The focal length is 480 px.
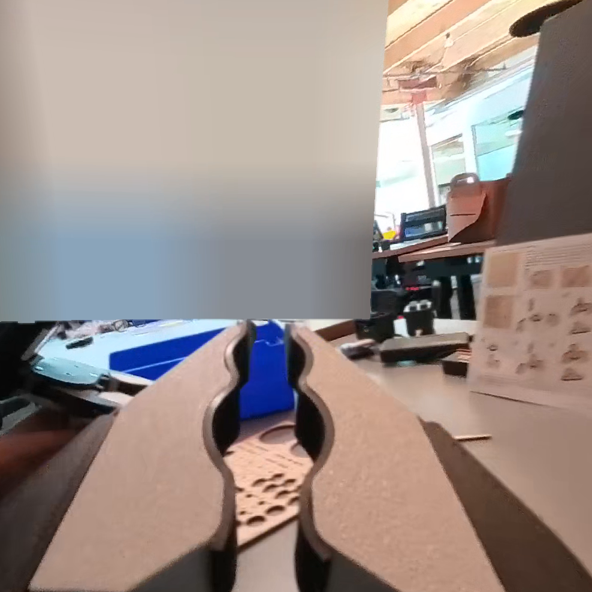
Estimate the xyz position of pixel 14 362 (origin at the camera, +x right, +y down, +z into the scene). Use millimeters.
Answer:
(-211, 53, 344)

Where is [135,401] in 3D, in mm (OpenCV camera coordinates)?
(-33, 23, 95)

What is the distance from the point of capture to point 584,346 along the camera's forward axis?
1.572 ft

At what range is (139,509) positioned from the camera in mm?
70

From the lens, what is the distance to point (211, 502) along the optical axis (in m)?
0.07

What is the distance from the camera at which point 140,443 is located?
8.4 cm

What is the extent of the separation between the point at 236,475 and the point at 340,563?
1.377ft

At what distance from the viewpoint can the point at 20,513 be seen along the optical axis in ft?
0.22

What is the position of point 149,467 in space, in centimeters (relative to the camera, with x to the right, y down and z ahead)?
(-2.6, 3.0, 7.8)

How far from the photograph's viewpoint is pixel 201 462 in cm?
8.0

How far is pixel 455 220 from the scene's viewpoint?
2590 millimetres

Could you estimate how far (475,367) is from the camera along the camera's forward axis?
58.0 cm

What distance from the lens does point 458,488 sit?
0.08 metres
